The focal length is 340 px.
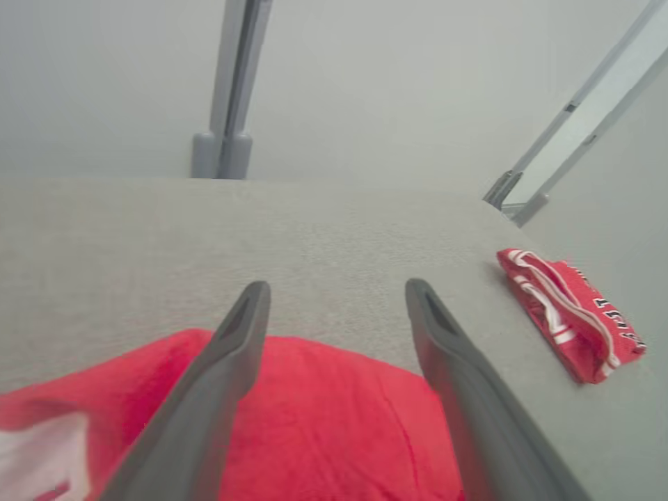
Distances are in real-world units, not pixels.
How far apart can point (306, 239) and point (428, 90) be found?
24.92 inches

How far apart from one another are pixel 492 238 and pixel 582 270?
0.743m

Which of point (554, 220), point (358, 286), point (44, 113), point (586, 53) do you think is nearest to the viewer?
point (358, 286)

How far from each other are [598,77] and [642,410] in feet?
3.366

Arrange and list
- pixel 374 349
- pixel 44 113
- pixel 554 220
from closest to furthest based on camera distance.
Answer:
pixel 374 349 < pixel 44 113 < pixel 554 220

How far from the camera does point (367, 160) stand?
0.880 meters

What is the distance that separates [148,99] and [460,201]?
1.743ft

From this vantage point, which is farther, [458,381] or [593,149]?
[593,149]

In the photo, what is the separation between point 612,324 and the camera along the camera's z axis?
38.9cm

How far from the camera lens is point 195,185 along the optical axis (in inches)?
13.48

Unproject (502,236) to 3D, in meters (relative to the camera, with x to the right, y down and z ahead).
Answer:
(0.250, -0.020, 0.499)

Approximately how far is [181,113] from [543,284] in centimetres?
61.3

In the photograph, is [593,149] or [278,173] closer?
[278,173]

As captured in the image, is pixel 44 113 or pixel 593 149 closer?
pixel 44 113

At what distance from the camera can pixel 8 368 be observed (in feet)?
0.561

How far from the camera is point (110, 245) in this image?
251mm

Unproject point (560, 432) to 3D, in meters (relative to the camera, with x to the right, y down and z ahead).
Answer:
(0.194, 0.156, 0.273)

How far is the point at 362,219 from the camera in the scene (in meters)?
0.392

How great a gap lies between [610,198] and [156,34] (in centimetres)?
114.1

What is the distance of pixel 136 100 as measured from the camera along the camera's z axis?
554 millimetres

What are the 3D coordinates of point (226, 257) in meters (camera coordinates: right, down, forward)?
(-0.087, 0.005, 0.277)

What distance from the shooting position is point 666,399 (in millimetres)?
379

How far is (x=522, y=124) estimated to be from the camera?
3.353 feet
